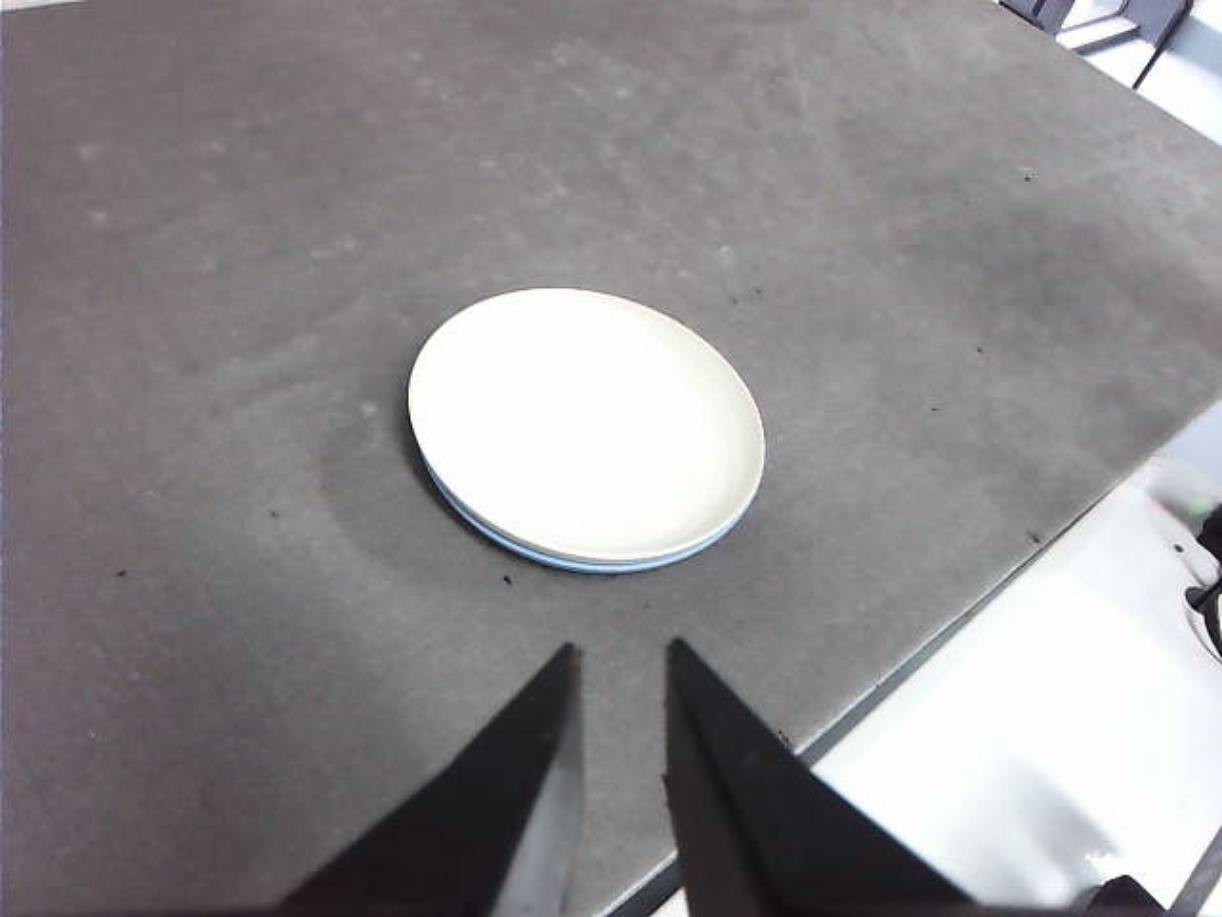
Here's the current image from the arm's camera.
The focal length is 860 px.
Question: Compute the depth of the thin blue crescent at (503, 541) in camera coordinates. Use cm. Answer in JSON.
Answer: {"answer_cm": 45.4}

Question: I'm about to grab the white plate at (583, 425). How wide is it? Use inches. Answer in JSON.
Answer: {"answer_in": 8.1}

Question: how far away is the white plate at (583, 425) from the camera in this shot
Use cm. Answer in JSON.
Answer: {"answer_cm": 50.8}

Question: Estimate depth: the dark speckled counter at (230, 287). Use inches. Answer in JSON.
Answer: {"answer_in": 21.1}

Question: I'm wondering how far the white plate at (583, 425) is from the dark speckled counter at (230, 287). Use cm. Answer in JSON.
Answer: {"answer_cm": 23.6}

